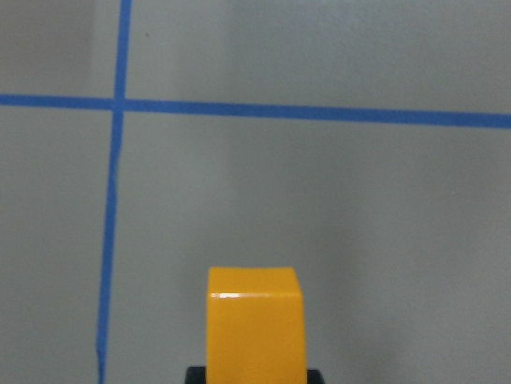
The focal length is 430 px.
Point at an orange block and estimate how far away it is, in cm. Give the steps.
Location: (255, 316)
Endpoints: (207, 325), (303, 325)
Size in pixels = 303 - 207 = 96 px
Physical size ≈ 3.3 cm
Distance from the camera = focal length × physical size / size in pixels = 430 × 3.3 / 96 = 14.8 cm
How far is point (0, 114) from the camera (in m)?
0.376
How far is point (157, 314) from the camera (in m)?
0.341
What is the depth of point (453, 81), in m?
0.302
